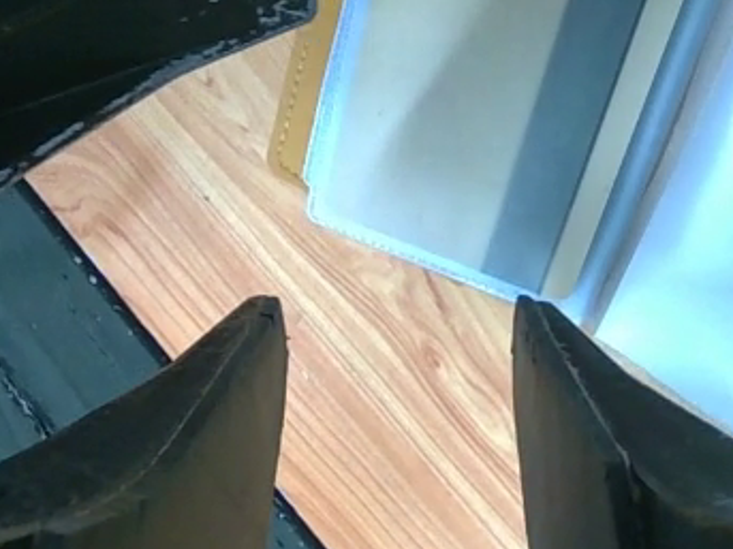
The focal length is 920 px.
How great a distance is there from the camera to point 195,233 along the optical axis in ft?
0.817

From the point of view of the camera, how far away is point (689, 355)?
16.6cm

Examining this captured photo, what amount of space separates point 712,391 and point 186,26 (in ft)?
0.371

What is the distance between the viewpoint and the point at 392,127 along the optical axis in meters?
0.182

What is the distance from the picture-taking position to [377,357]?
225mm

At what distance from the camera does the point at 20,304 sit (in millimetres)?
305

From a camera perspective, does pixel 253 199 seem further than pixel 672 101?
Yes

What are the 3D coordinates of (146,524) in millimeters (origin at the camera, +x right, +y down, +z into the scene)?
(-17, 19, 73)

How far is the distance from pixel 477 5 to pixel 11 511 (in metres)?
0.125

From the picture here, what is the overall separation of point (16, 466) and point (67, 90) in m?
0.086

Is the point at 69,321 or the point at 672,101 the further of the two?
the point at 69,321

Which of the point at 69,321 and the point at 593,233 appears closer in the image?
the point at 593,233

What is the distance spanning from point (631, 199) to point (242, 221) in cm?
10.8

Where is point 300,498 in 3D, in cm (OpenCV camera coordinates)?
(-1.8, 6.2, 25.9)

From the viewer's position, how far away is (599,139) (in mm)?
163

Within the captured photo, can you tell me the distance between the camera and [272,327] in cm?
13.6

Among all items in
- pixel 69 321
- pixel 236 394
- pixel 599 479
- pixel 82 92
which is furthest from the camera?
pixel 69 321

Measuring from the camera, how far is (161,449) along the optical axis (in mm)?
86

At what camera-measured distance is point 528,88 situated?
0.541 ft

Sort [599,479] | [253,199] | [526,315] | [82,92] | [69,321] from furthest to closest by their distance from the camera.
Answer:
[69,321] > [253,199] > [82,92] > [526,315] > [599,479]

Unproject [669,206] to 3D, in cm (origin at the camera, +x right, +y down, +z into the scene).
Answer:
(5.4, -1.2, 16.0)

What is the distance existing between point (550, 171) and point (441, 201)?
0.94 inches

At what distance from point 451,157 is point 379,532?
113mm
